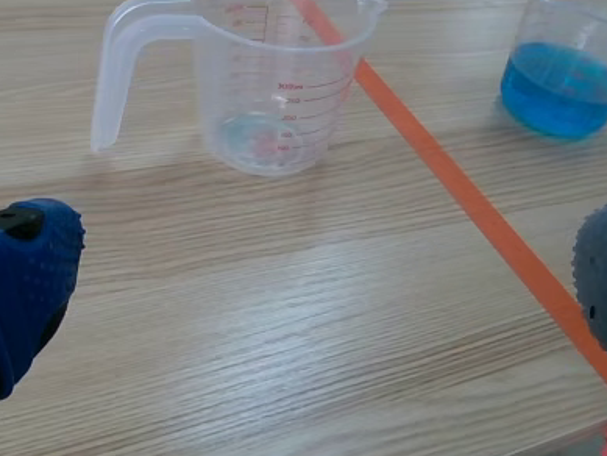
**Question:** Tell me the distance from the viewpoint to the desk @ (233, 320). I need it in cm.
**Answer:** Approximately 26.9 centimeters.

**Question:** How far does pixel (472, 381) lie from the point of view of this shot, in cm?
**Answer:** Pixel (472, 381) sits about 26.9 centimeters away.

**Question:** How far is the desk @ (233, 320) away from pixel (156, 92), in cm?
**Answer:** Roughly 18.1 centimeters.

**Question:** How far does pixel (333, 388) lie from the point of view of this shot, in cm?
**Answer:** The camera is 25.4 centimeters from pixel (333, 388).

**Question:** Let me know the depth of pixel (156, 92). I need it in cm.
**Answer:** Close to 38.4 centimeters.

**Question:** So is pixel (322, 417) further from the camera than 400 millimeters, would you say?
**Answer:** nope

